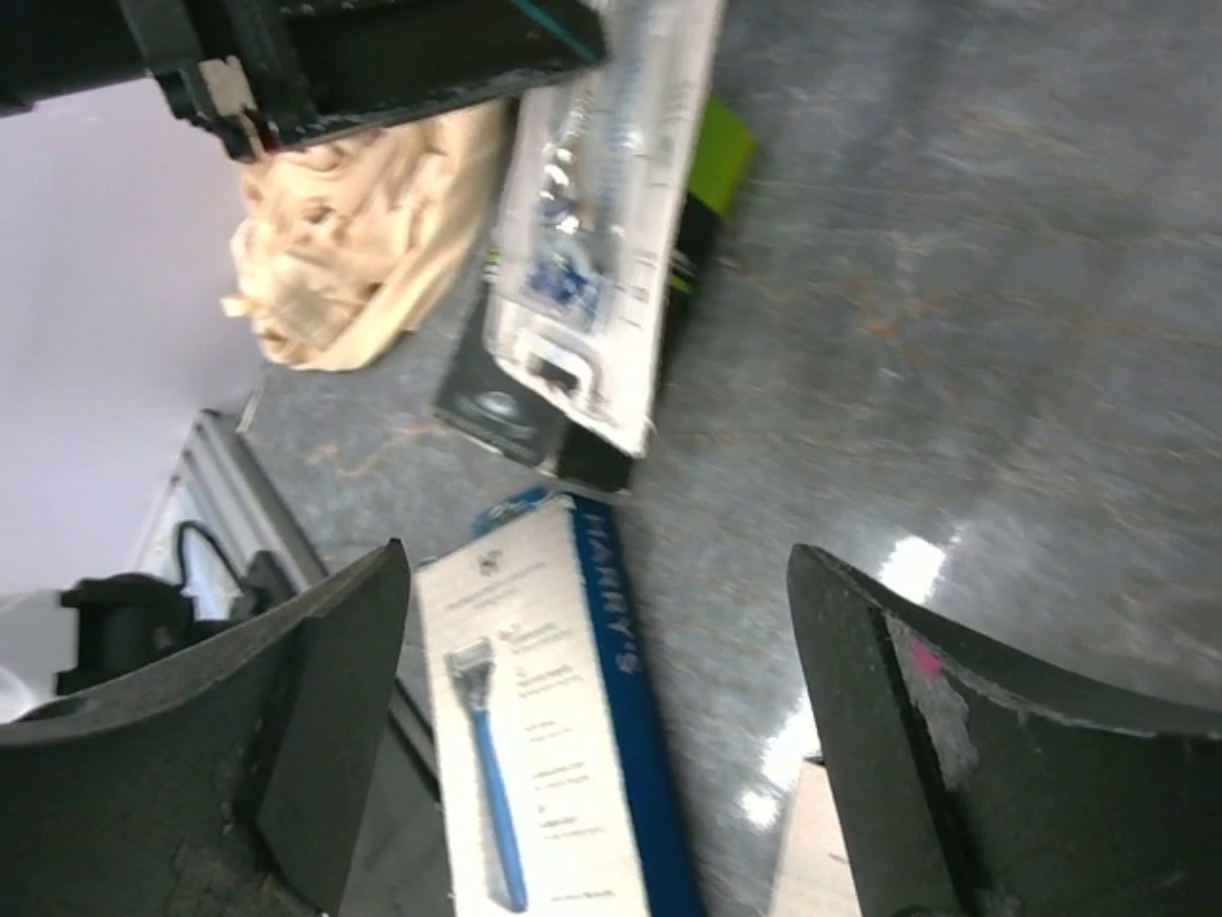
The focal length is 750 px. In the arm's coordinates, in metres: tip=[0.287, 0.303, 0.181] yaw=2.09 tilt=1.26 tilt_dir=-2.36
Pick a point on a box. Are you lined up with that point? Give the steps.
Box: pixel (558, 793)
Spot straight below the gripper: (885, 619)
Error right in the image ≈ -0.137 m
Error up in the image ≈ -0.066 m
Image right, in the arm's axes = (cos(yaw), sin(yaw)) = (cos(2.09), sin(2.09)) = (-0.496, 0.868)
Image up, in the arm's axes = (-sin(yaw), cos(yaw)) = (-0.868, -0.496)
Move = error right × image right + error up × image up = -0.137 × (-0.496, 0.868) + (-0.066) × (-0.868, -0.496) = (0.125, -0.086) m
Target = tip + move = (0.287, 0.303) + (0.125, -0.086) = (0.412, 0.217) m
Length of the move = √(0.125² + (-0.086)²) = 0.152 m
Lined up (within 0.02 m)? 0.152 ≥ 0.02, so no
